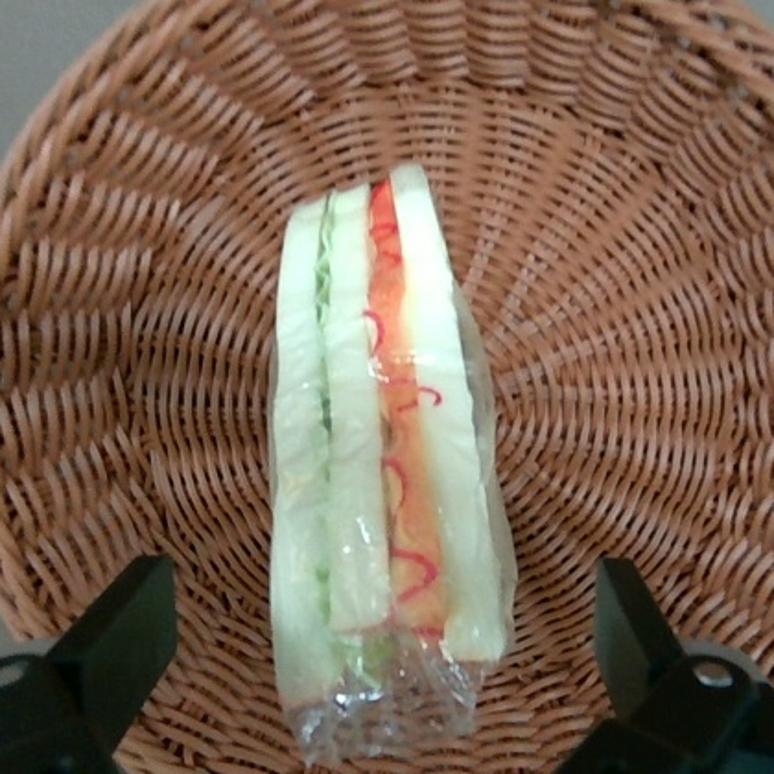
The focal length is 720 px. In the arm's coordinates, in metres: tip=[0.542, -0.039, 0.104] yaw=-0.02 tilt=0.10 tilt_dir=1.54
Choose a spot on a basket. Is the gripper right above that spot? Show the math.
Basket: at (682, 253)
Going straight down, the gripper lands at: (390, 570)
Error right in the picture ~ 0.096 m
Error up in the picture ~ 0.077 m
Picture right, in the arm's axes = (cos(yaw), sin(yaw)) = (cos(-0.02), sin(-0.02)) = (1.000, -0.020)
Picture up, in the arm's axes = (-sin(yaw), cos(yaw)) = (0.020, 1.000)
Move = error right * picture right + error up * picture up = 0.096 * (1.000, -0.020) + 0.077 * (0.020, 1.000) = (0.098, 0.075) m
Target = tip + move = (0.542, -0.039) + (0.098, 0.075) = (0.640, 0.036) m
Length of the move = sqrt(0.098**2 + 0.075**2) = 0.123 m
Lined up (within 0.02 m)? 0.123 >= 0.02, so no
